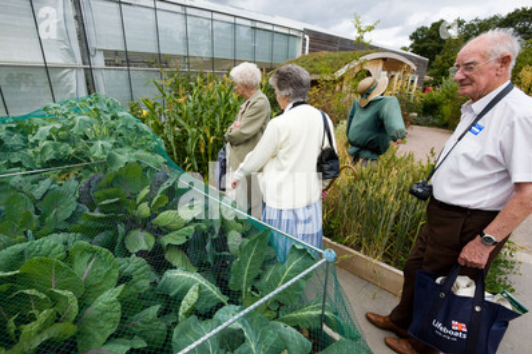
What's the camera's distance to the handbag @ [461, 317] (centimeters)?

The z-distance from the camera to the handbag @ [461, 317] is 159.2cm.

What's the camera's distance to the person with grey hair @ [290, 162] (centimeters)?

The z-distance from the camera to the person with grey hair @ [290, 162] is 195.4cm.

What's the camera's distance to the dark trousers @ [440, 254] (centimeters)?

The z-distance from the camera to the dark trousers @ [440, 254] is 175.1cm.

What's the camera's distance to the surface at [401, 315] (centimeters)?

The z-distance from the camera to the surface at [401, 315] is 208.5cm.

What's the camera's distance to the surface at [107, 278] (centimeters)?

The z-distance from the camera to the surface at [107, 278] is 126.7cm.

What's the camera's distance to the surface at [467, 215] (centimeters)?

The z-distance from the camera to the surface at [467, 215] is 161.6cm.

